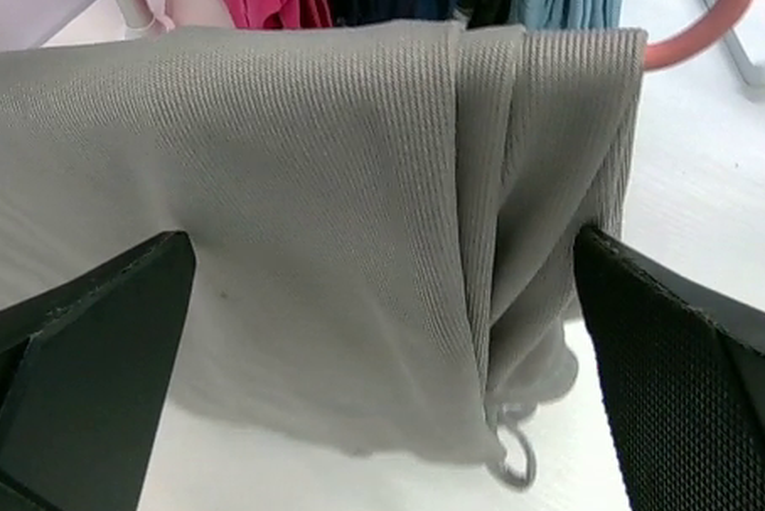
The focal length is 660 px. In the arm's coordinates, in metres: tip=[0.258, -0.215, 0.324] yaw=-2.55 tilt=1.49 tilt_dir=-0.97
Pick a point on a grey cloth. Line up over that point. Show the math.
Grey cloth: at (246, 213)
Spot straight below the gripper: (376, 247)
Error right in the image ~ -0.025 m
Error up in the image ~ -0.001 m
Image right, in the arm's axes = (cos(yaw), sin(yaw)) = (cos(-2.55), sin(-2.55)) = (-0.830, -0.558)
Image up, in the arm's axes = (-sin(yaw), cos(yaw)) = (0.558, -0.830)
Move = error right * image right + error up * image up = -0.025 * (-0.830, -0.558) + (-0.001) * (0.558, -0.830) = (0.020, 0.015) m
Goal = tip + move = (0.258, -0.215) + (0.020, 0.015) = (0.278, -0.200) m
Length of the move = sqrt(0.020**2 + 0.015**2) = 0.025 m
Lined up already (within 0.02 m)? 0.025 >= 0.02, so no
